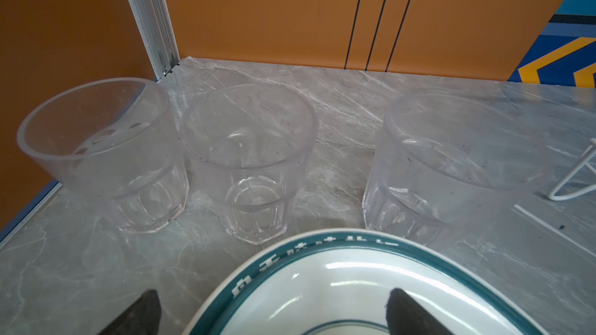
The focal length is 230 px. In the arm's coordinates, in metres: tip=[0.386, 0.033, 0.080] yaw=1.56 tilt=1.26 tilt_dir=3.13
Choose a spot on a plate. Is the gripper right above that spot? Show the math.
Plate: pixel (329, 290)
Spot straight below the gripper: (272, 328)
Offset right in the image ≈ 0.032 m
Offset up in the image ≈ 0.016 m
Image right, in the arm's axes = (cos(yaw), sin(yaw)) = (cos(1.56), sin(1.56)) = (0.011, 1.000)
Image up, in the arm's axes = (-sin(yaw), cos(yaw)) = (-1.000, 0.011)
Move = offset right × image right + offset up × image up = 0.032 × (0.011, 1.000) + 0.016 × (-1.000, 0.011) = (-0.016, 0.032) m
Target = tip + move = (0.386, 0.033) + (-0.016, 0.032) = (0.370, 0.065) m
Length of the move = √((-0.016)² + 0.032²) = 0.036 m
Lined up (within 0.02 m)? 0.036 ≥ 0.02, so no
